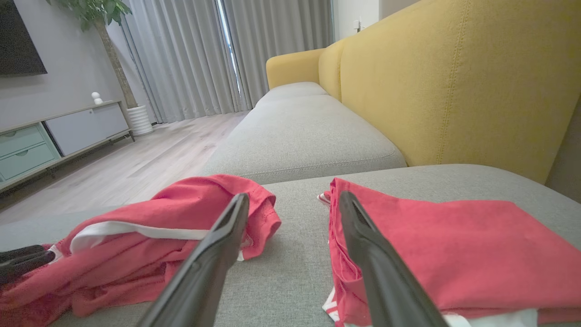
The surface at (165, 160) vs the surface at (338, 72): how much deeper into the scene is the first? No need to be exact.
around 41 centimeters

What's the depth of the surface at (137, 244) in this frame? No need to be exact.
around 19 centimeters

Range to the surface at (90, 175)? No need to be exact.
around 178 centimeters

